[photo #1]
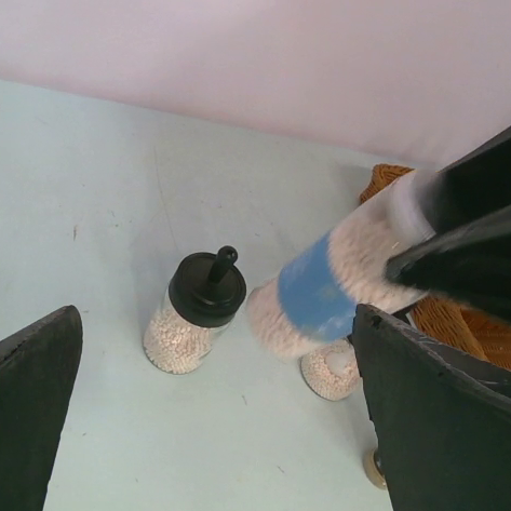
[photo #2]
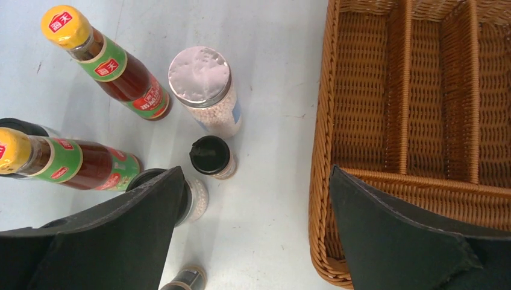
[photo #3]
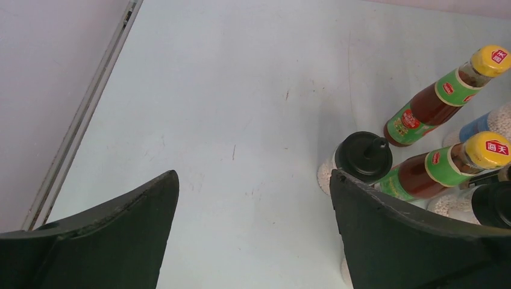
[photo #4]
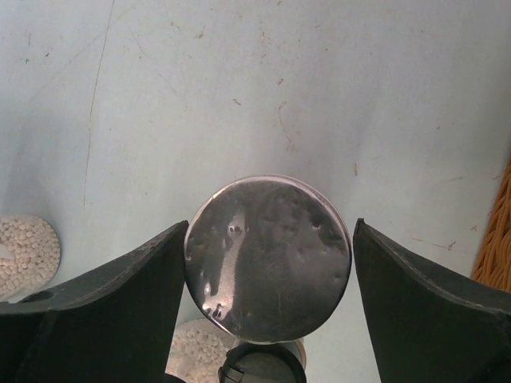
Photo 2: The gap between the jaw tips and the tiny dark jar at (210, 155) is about 12.5 centimetres.
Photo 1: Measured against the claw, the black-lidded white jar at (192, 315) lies left.
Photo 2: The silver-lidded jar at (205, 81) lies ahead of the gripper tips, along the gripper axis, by 11.0 centimetres.
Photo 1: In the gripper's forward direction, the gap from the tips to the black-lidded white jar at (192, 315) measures 12.1 centimetres.
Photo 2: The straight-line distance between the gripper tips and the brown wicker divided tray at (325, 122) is 19.1 centimetres.
